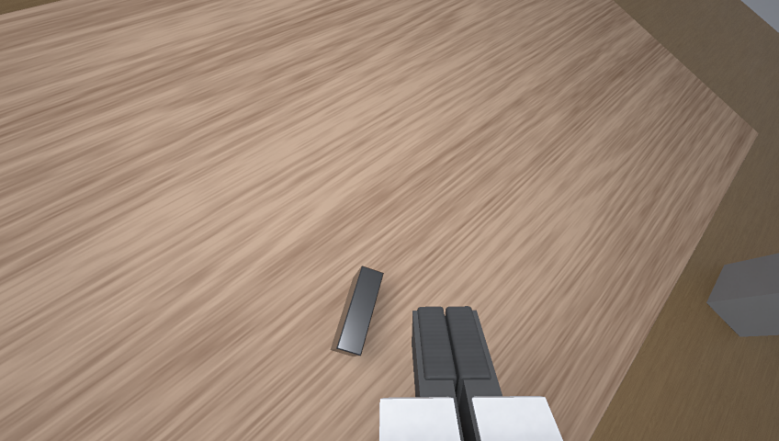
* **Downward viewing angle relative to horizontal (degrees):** 63
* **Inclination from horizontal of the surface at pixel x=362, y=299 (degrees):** 0
